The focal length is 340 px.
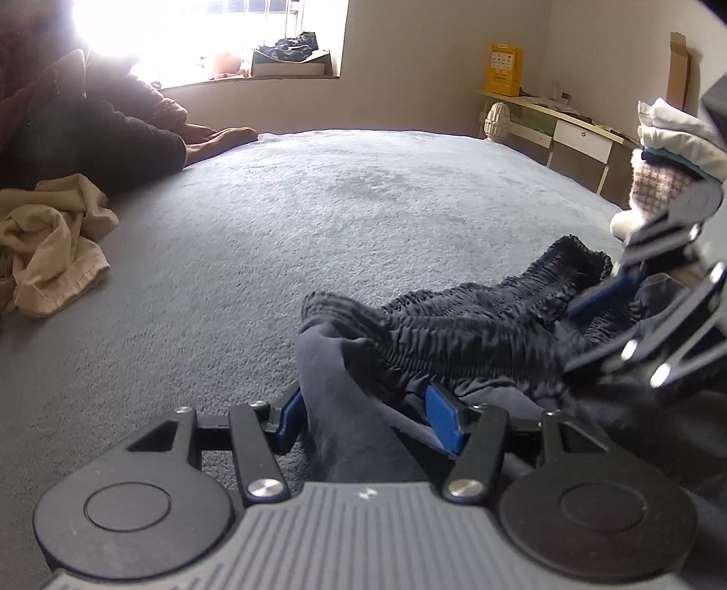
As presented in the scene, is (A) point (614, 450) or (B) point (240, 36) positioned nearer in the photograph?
(A) point (614, 450)

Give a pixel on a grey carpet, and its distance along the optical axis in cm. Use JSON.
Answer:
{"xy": [317, 218], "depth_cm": 31.1}

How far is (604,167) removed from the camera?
981 millimetres

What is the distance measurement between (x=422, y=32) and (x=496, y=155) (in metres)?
0.922

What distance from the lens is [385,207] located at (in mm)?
344

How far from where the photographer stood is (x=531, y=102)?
45.07 inches

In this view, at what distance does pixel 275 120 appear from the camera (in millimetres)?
1144

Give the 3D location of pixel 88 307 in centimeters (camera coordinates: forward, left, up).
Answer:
(18.5, 20.1, 0.3)

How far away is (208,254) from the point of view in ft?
0.809

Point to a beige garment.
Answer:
(49, 253)

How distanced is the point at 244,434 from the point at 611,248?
469 mm

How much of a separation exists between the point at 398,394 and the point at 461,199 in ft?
1.052

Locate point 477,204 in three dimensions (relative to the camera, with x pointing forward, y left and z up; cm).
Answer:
(39.2, -13.8, 13.2)

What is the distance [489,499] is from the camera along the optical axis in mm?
57

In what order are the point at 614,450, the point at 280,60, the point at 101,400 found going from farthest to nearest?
the point at 280,60 > the point at 101,400 > the point at 614,450

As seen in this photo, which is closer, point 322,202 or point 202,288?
point 202,288

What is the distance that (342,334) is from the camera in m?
0.155

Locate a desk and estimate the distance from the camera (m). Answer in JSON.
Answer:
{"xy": [567, 122], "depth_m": 1.021}

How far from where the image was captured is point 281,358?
17.4 centimetres

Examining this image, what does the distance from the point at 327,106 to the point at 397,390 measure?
135.2 cm

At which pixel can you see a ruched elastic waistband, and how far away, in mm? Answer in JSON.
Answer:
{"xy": [454, 327], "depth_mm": 170}
